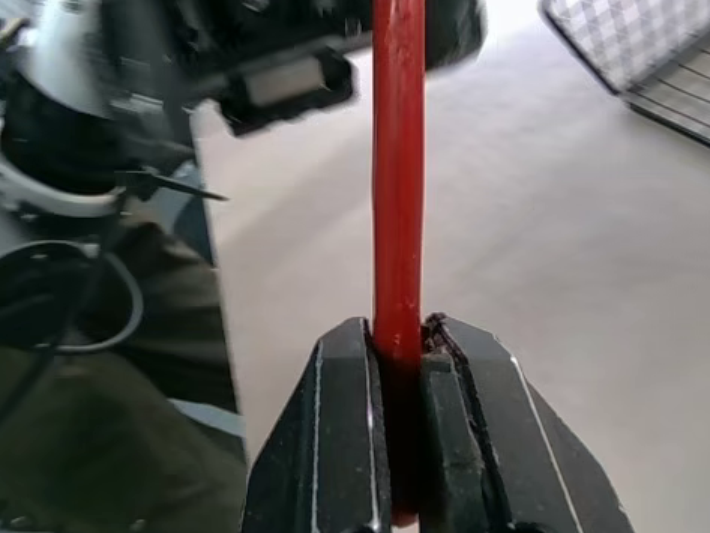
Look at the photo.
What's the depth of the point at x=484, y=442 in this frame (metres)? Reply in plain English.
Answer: The point at x=484, y=442 appears at a camera distance of 0.07 metres.
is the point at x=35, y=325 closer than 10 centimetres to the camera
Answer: no
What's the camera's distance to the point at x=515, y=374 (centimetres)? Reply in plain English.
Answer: Seen from the camera, the point at x=515, y=374 lies at a depth of 7 centimetres.
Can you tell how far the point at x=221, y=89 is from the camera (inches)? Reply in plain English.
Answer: The point at x=221, y=89 sits 6 inches from the camera.
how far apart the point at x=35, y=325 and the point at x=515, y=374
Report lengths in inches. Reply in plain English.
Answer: distance from the point at x=35, y=325 to the point at x=515, y=374 is roughly 11 inches
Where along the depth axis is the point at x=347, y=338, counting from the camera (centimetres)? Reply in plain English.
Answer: From where the picture was taken, the point at x=347, y=338 is about 8 centimetres away.
